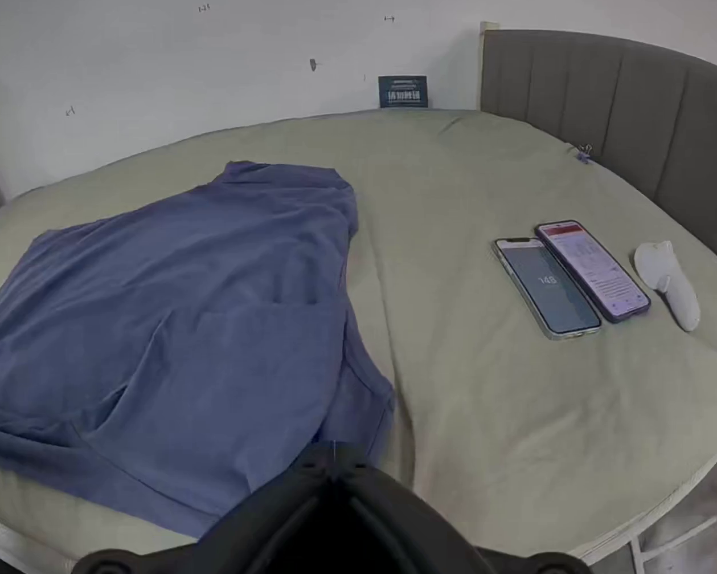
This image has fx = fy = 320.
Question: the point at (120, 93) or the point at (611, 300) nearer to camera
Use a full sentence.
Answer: Comparing the point at (120, 93) with the point at (611, 300), the nearer to the camera is the point at (611, 300).

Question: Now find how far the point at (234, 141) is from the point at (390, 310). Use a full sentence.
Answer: distance from the point at (390, 310) to the point at (234, 141) is roughly 0.783 metres

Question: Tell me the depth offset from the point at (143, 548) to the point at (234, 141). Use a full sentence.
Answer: How much farther the point at (234, 141) is than the point at (143, 548) from the camera: 0.693 metres.

